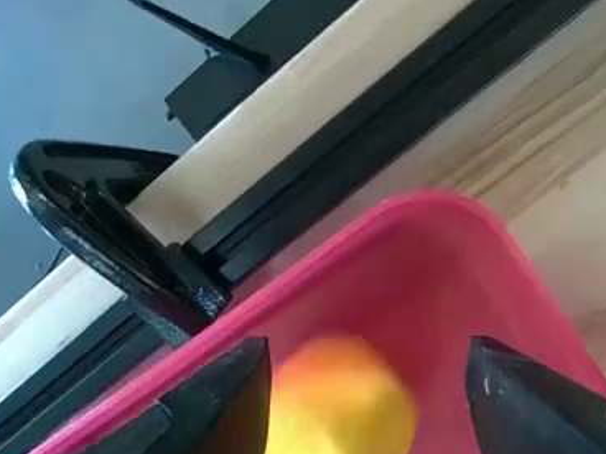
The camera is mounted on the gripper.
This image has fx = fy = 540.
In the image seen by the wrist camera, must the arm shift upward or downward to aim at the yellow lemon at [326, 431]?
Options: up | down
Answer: down
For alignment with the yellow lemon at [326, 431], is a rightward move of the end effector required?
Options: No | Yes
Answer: No
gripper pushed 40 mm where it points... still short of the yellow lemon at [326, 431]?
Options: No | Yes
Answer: No
